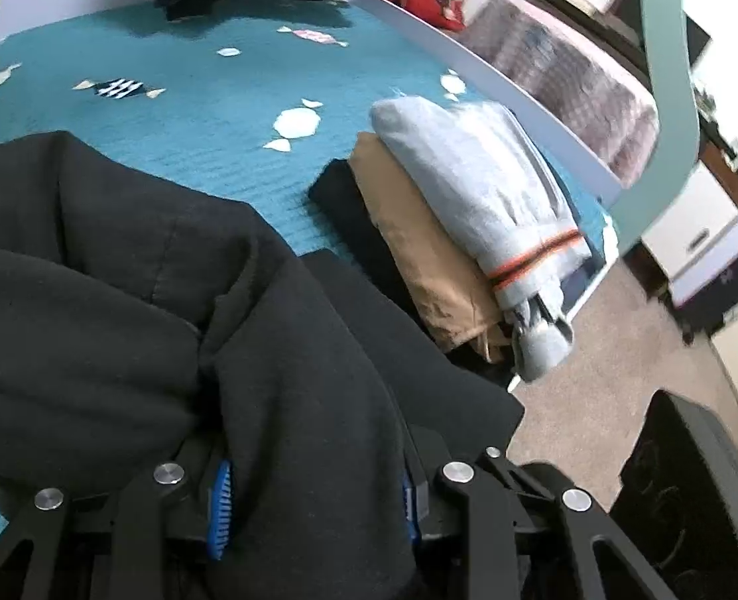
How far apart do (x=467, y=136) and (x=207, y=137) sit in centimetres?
38.3

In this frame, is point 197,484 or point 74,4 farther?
point 74,4

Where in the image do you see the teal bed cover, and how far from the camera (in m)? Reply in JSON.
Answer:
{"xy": [207, 112], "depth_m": 0.576}

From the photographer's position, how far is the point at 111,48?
1.981 feet

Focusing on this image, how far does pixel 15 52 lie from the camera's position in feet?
1.704

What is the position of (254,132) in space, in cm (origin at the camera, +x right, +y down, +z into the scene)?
(-17.3, -26.4, 58.2)

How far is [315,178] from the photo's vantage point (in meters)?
0.567

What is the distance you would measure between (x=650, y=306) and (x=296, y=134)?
1870 mm

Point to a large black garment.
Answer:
(102,297)

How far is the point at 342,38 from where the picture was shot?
0.900 meters

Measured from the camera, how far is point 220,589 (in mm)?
54

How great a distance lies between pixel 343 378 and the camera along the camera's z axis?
0.086m

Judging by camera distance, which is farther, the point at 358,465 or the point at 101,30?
the point at 101,30

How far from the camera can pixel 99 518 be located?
57mm

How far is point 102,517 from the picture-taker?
0.058 metres

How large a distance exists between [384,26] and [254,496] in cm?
129.7

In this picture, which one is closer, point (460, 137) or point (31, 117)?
point (460, 137)

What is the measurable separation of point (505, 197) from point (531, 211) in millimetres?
43

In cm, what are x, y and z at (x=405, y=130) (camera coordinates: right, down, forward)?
(4.0, -16.8, 38.3)
